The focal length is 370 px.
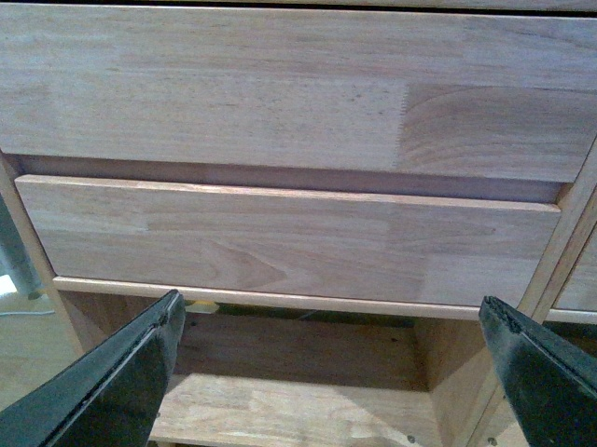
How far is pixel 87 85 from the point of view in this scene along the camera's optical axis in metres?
0.322

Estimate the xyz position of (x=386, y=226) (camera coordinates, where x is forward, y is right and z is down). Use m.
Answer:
(0.374, 0.089, -0.002)

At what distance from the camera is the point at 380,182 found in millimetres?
357

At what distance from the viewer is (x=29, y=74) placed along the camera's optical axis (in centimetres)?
32.1

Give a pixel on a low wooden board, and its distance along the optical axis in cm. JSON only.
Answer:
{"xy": [281, 410], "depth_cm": 68.4}

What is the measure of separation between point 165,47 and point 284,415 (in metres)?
0.621

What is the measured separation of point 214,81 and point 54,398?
293mm

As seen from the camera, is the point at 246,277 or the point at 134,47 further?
the point at 246,277

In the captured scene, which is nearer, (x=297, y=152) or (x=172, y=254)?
(x=297, y=152)

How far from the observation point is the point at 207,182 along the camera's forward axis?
0.375 m

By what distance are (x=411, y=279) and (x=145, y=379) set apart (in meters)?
0.364

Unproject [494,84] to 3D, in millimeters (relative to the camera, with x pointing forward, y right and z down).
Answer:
(295, 157, -116)

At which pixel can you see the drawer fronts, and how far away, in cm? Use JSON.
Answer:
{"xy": [290, 237], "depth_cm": 39.0}

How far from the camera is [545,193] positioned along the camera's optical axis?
35.2 centimetres

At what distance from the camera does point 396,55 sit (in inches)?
11.39

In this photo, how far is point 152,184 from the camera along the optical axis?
0.375 meters

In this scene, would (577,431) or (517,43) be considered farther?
(517,43)

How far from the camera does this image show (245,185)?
1.225ft

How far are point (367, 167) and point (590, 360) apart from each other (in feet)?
0.922
